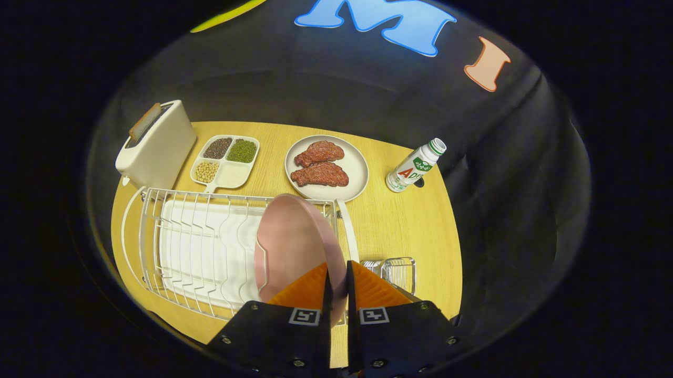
please estimate depth for the counter at pixel (409, 220)
A rough figure will do.
17 inches
what is the distance from camera to the spot at pixel (471, 125) minus the distance to the tilted bottle at pixel (415, 165)
A rough figure will do.
5 inches
I'm checking: the spot at pixel (282, 180) further than 10 inches from the camera?
Yes
What's the depth of the spot at pixel (391, 200) in this frame? A rough figure will do.
17 inches
In this image, which is closer: the spot at pixel (379, 97) or the spot at pixel (306, 71)?
The spot at pixel (306, 71)
Any idea how far the spot at pixel (282, 180) is from the tilted bottle at pixel (415, 165)? A rough figure will do.
12 inches
